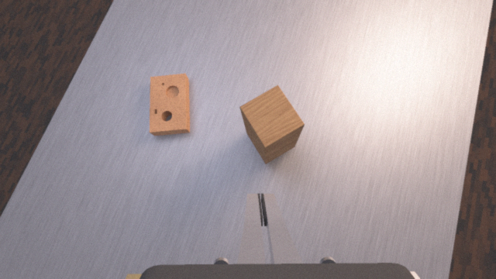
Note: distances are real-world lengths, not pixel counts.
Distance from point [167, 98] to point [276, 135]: 25.8 cm
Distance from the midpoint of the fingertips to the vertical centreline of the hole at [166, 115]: 24.5 cm
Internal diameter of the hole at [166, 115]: 2.1 cm
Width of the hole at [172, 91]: 2.6 cm
